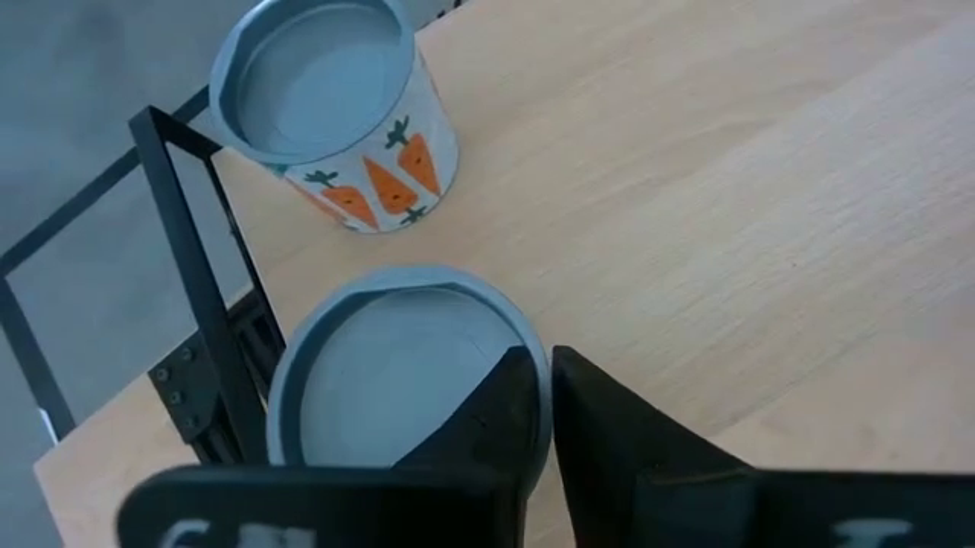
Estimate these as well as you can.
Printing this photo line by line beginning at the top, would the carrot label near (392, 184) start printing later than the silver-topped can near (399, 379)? no
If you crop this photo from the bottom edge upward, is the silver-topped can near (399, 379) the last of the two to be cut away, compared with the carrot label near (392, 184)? no
